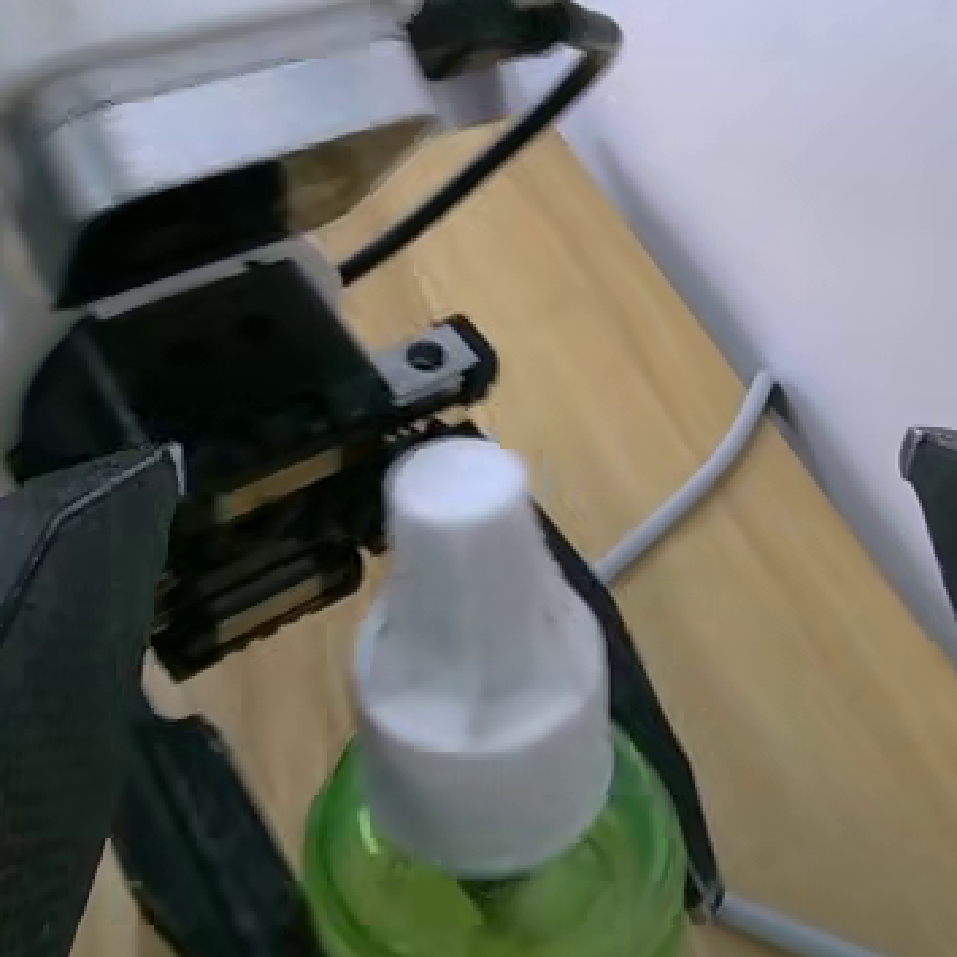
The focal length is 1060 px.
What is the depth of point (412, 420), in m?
0.16
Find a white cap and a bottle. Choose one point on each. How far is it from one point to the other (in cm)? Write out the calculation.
White cap: pixel (485, 652), depth ≈ 9.9 cm
Bottle: pixel (496, 855), depth ≈ 10.6 cm
Gap in the image plane ≈ 2.2 cm
Depth gap = 10.6 − 9.9 = 0.7 cm
Distance = √(gap in the image plane² + depth gap²) = √(2.2² + 0.7²) = 2.3 cm
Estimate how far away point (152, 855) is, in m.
0.11
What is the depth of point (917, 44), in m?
0.29
